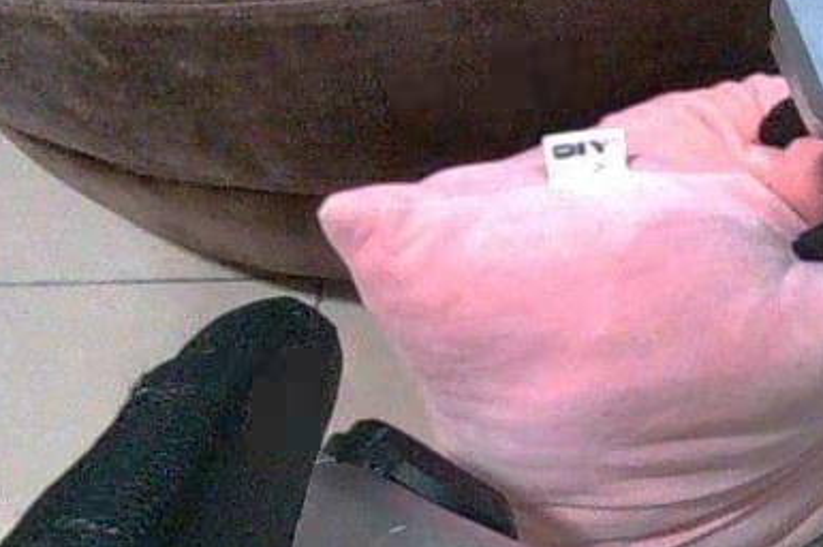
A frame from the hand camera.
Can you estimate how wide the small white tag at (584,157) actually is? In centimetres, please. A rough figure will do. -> Looks like 2 centimetres.
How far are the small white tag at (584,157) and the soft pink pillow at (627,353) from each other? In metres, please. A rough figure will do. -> Close to 0.08 metres.
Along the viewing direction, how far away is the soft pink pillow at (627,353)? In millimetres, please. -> I'd say 339 millimetres.
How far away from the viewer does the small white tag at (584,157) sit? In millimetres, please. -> About 328 millimetres.
